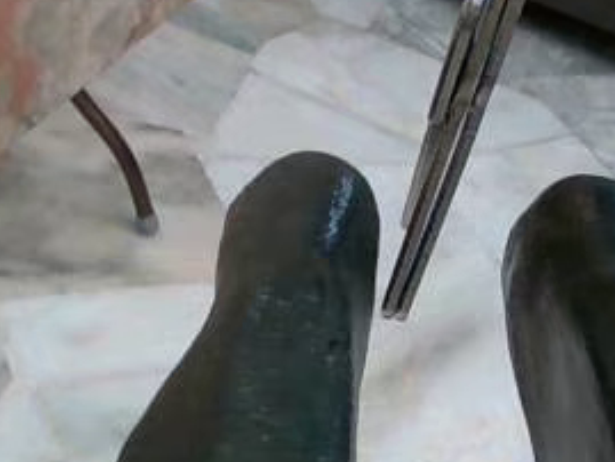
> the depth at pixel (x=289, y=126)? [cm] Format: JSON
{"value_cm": 137.1}
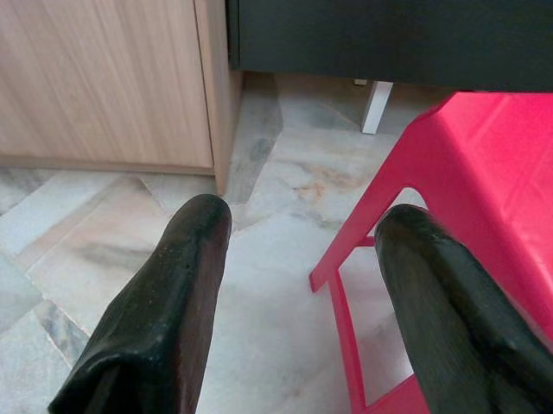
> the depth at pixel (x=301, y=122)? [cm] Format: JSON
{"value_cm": 97.4}
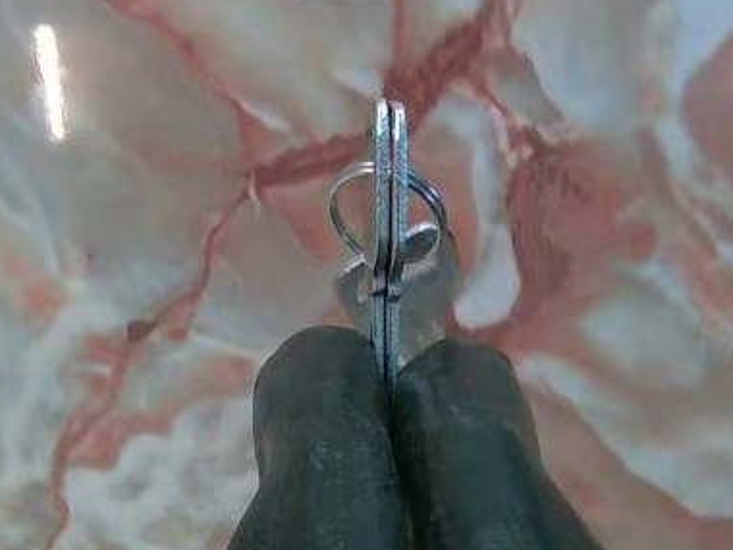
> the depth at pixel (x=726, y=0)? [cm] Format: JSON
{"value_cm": 21.7}
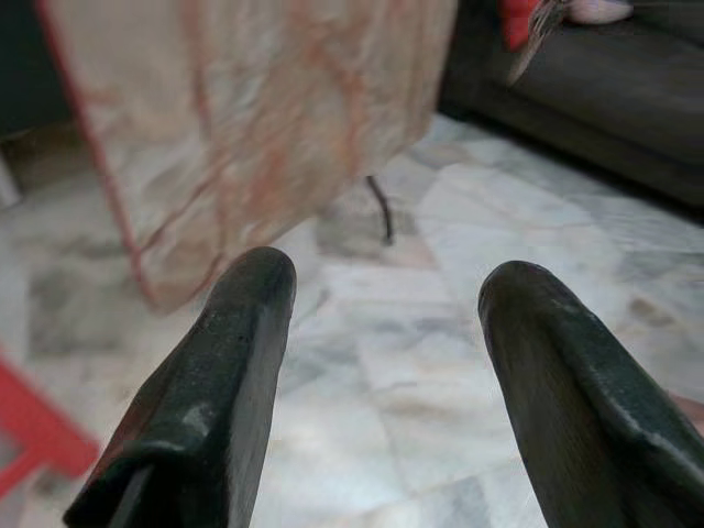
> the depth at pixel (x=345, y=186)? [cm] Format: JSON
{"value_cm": 94.7}
